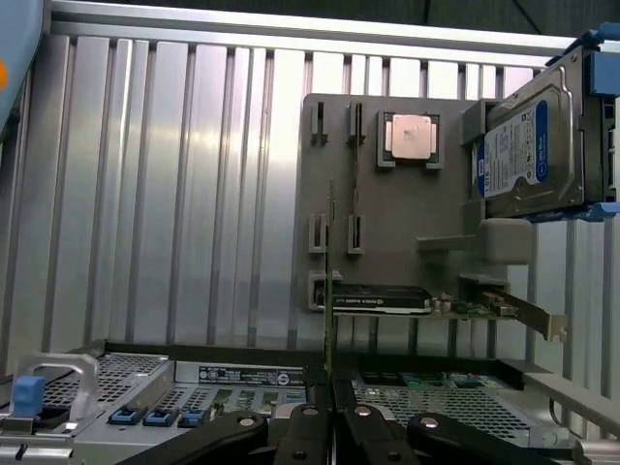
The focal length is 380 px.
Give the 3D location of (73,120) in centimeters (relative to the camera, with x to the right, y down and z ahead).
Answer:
(-23.5, -11.6, 37.6)

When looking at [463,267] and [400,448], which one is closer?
[400,448]

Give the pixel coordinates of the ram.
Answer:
(328, 263)

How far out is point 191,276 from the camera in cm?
37.3

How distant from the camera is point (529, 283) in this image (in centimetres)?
38.4

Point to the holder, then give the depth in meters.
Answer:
(387,214), 0.374 meters

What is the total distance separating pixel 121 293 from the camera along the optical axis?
36.9 centimetres

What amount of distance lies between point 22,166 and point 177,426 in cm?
31.0

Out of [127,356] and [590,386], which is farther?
[590,386]

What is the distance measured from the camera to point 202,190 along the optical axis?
0.378 metres

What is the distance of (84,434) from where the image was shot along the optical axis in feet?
0.682

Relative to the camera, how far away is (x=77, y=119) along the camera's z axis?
37.6 centimetres

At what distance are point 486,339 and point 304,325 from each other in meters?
0.183

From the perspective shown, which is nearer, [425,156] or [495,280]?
[495,280]

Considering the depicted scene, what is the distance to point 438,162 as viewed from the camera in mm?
368

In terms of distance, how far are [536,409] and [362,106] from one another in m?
0.299

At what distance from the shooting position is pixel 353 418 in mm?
104

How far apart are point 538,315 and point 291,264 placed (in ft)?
0.693

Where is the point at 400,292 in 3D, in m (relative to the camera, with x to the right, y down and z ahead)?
(0.076, 0.046, 0.315)
